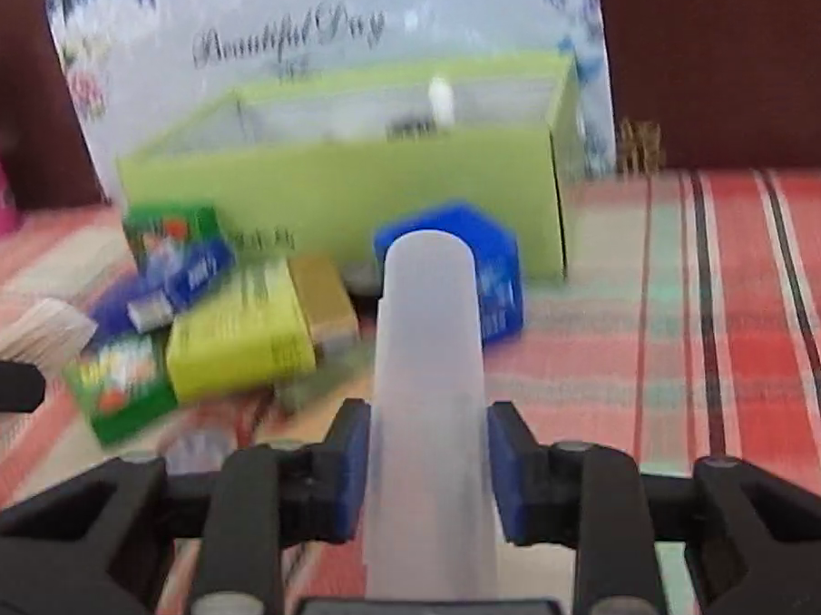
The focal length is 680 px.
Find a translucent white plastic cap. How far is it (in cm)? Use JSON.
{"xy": [428, 319], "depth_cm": 15.2}
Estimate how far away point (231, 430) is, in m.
0.30
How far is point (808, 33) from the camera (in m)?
0.40
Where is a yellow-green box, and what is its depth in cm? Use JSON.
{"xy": [238, 342], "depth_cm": 28.9}
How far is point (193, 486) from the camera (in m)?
0.09
